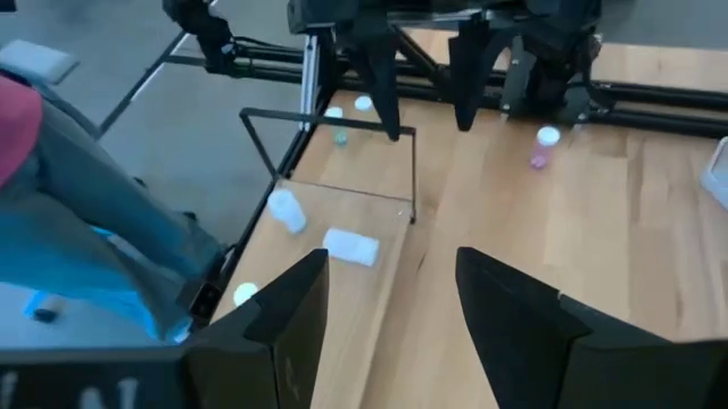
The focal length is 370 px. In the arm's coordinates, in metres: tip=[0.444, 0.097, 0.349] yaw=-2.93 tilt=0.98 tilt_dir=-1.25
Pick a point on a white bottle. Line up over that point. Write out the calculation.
White bottle: at (287, 211)
Going straight down, the gripper lands at: (423, 407)
Offset right in the image ≈ -0.141 m
Offset up in the image ≈ 0.196 m
Image right, in the arm's axes = (cos(yaw), sin(yaw)) = (cos(-2.93), sin(-2.93)) = (-0.978, -0.210)
Image up, in the arm's axes = (-sin(yaw), cos(yaw)) = (0.210, -0.978)
Move = offset right * image right + offset up * image up = -0.141 * (-0.978, -0.210) + 0.196 * (0.210, -0.978) = (0.179, -0.162) m
Target = tip + move = (0.444, 0.097) + (0.179, -0.162) = (0.623, -0.065) m
Length of the move = sqrt(0.179^2 + (-0.162)^2) = 0.241 m
Lined up already (within 0.02 m)? 0.241 >= 0.02, so no
